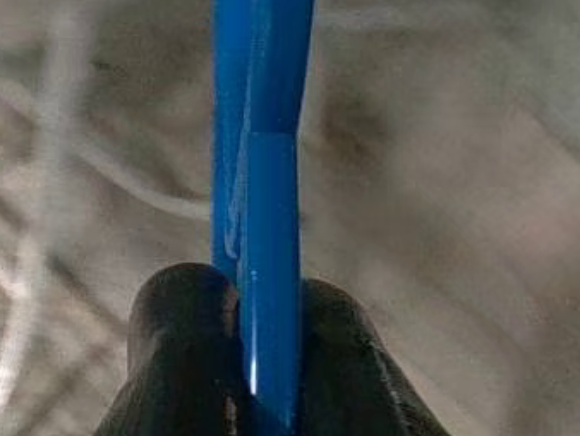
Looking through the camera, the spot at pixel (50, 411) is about 85 cm away.
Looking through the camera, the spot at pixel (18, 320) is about 94 cm away.
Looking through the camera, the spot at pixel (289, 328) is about 7 cm away.
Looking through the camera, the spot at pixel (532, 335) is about 95 cm away.
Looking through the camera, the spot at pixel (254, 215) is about 8 cm away.
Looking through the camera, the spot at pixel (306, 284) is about 9 cm away.
